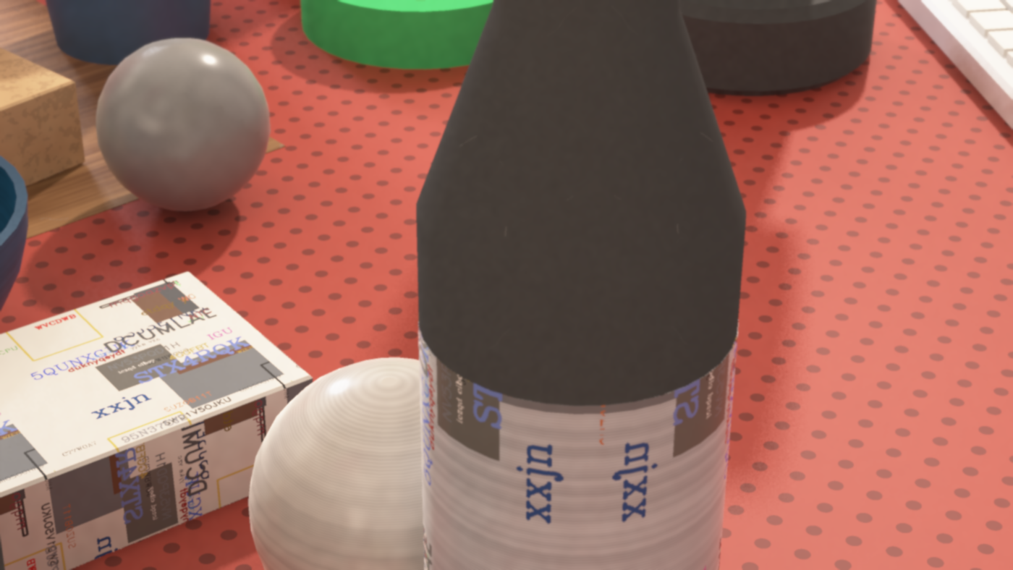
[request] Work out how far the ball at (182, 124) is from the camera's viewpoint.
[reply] 591 mm
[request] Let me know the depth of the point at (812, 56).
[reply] 700 mm
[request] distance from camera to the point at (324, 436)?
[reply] 412 mm
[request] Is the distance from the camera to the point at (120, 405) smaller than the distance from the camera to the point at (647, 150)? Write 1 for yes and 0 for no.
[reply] 0
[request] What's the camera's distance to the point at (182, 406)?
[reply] 476 mm
